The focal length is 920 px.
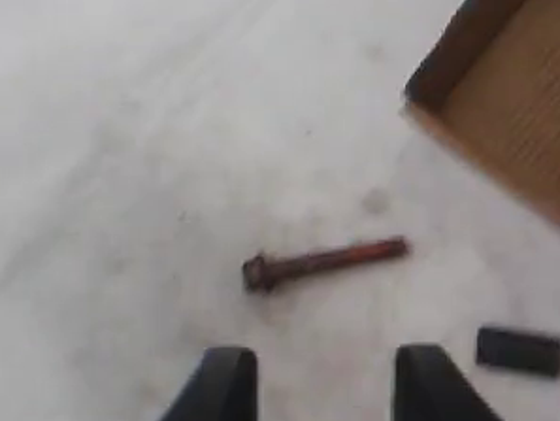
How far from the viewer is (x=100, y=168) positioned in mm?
457

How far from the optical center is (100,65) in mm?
468

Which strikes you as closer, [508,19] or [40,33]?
[508,19]

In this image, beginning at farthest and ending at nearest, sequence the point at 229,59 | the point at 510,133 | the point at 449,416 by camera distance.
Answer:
the point at 229,59, the point at 510,133, the point at 449,416

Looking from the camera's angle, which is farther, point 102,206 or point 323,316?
point 102,206

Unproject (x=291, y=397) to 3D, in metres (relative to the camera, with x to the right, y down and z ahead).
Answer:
(0.005, 0.081, 0.409)

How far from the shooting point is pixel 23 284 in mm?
456

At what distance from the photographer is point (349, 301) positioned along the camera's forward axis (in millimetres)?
410

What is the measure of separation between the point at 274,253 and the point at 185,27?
126 mm

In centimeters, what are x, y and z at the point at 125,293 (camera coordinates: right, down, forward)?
(-7.2, 3.9, 44.1)

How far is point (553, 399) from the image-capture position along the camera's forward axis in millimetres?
377

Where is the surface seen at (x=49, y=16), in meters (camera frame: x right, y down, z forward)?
(-0.120, -0.102, 0.483)

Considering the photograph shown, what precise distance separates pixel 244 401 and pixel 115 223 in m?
0.356

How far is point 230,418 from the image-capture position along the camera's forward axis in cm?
9.6

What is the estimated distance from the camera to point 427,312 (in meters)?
0.399

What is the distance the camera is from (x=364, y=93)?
1.400 ft

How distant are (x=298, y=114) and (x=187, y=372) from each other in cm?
12.9

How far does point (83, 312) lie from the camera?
1.460 ft

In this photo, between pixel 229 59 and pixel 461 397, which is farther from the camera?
pixel 229 59

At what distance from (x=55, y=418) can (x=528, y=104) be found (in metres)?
0.259

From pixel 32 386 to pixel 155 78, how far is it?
157mm

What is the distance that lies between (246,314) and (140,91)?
125 mm

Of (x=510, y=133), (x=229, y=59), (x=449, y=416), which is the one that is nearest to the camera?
(x=449, y=416)
